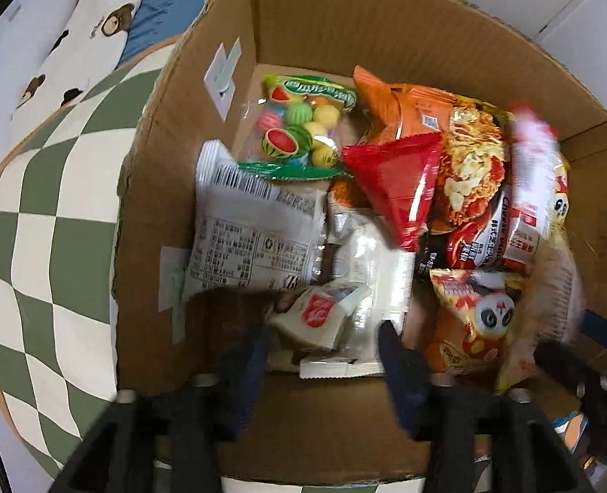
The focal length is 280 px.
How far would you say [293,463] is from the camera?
0.278 ft

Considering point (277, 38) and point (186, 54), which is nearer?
point (186, 54)

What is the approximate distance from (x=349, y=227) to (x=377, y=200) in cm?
2.2

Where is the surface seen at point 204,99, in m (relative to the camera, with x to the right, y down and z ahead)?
(-0.051, -0.075, 0.122)

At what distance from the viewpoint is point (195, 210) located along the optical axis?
13.6 cm

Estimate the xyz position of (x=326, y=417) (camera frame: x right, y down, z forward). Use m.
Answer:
(0.011, 0.088, 0.123)

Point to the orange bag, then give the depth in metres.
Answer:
(405,112), 0.154 metres

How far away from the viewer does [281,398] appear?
14.1cm

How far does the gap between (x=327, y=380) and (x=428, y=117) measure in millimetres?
190

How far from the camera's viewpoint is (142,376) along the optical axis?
0.088 metres

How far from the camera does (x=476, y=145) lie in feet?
0.540

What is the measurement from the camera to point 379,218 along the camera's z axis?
0.157 metres

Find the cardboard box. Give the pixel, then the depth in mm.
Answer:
(319,15), 133 mm

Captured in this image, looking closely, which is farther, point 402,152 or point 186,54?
point 402,152

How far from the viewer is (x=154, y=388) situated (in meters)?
0.097

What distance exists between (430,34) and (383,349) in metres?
0.190

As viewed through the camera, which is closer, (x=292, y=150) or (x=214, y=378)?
(x=214, y=378)

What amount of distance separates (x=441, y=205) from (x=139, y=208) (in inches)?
7.11

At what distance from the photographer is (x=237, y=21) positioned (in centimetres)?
12.1
